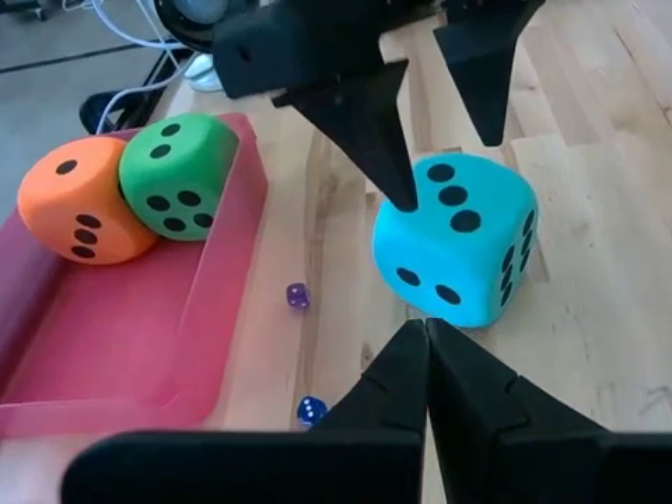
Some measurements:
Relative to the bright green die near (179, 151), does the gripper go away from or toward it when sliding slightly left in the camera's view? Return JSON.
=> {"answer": "toward"}
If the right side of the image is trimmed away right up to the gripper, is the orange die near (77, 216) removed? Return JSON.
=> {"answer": "no"}
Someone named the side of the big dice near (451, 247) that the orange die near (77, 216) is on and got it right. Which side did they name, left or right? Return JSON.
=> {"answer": "left"}
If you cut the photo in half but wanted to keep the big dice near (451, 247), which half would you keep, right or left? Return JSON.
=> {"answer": "right"}
